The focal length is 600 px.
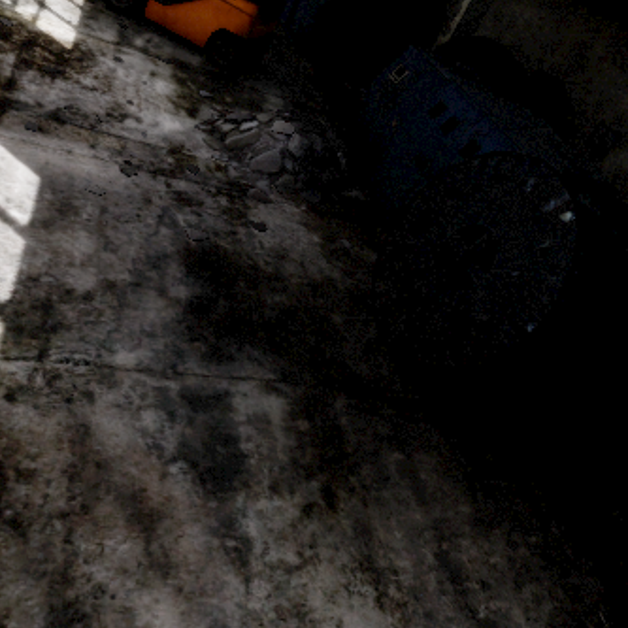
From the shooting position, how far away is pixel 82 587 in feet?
11.1

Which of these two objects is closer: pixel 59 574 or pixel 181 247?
pixel 59 574

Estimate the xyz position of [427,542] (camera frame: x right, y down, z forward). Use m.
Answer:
(0.80, 1.53, 4.44)

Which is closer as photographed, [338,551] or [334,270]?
[338,551]

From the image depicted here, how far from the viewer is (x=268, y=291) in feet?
18.8

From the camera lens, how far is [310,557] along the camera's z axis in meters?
4.01

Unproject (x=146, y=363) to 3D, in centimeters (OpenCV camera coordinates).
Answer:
(-120, 31, 456)

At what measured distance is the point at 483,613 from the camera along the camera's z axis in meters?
4.22

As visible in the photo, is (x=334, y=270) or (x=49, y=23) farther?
(x=49, y=23)

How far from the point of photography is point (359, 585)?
158 inches

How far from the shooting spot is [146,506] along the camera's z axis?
3.82 m

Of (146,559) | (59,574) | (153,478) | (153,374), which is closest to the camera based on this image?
(59,574)

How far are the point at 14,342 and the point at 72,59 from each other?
488 centimetres

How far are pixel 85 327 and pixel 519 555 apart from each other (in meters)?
3.59

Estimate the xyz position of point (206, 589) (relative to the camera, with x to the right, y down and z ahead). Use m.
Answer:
(-0.57, 1.46, 3.63)

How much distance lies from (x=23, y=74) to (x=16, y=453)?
4.92 m

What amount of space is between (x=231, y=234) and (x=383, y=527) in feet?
10.3

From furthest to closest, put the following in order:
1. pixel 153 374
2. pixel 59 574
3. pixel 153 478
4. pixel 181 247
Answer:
pixel 181 247
pixel 153 374
pixel 153 478
pixel 59 574

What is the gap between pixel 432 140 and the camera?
7146 millimetres

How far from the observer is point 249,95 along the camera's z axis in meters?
9.06

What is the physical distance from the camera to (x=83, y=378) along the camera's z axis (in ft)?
14.0

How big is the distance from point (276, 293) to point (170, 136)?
271cm

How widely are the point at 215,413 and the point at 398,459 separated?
1.47 m
